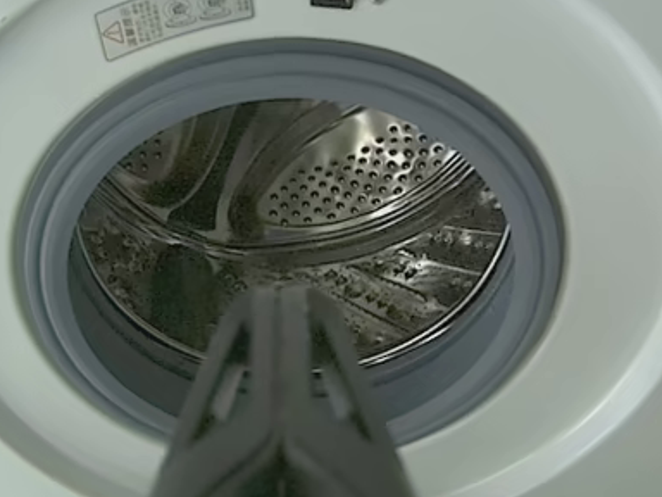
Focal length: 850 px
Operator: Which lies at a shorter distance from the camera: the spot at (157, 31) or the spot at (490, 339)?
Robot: The spot at (157, 31)
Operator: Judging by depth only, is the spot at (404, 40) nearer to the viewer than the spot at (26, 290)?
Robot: Yes
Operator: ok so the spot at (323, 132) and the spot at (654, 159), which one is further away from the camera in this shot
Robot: The spot at (323, 132)
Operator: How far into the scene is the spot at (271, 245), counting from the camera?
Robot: About 94.2 cm
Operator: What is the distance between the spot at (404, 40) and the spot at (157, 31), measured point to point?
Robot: About 12.5 cm
